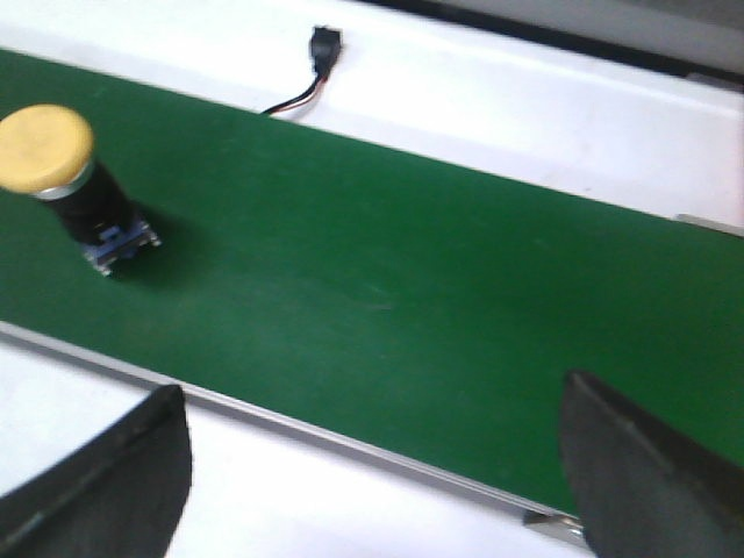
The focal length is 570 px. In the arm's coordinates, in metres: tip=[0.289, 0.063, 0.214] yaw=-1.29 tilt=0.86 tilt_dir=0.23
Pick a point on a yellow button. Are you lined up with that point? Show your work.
Yellow button: at (44, 138)
Where the gripper would land if it went straight down: (363, 518)
Error right in the picture ≈ -0.113 m
Error up in the picture ≈ 0.110 m
Picture right, in the arm's axes = (cos(yaw), sin(yaw)) = (cos(-1.29), sin(-1.29)) = (0.277, -0.961)
Picture up, in the arm's axes = (-sin(yaw), cos(yaw)) = (0.961, 0.277)
Move = error right × picture right + error up × picture up = -0.113 × (0.277, -0.961) + 0.110 × (0.961, 0.277) = (0.074, 0.139) m
Goal = tip + move = (0.289, 0.063) + (0.074, 0.139) = (0.363, 0.202) m
Length of the move = √(0.074² + 0.139²) = 0.157 m
Lined up (within 0.02 m)? 0.157 ≥ 0.02, so no
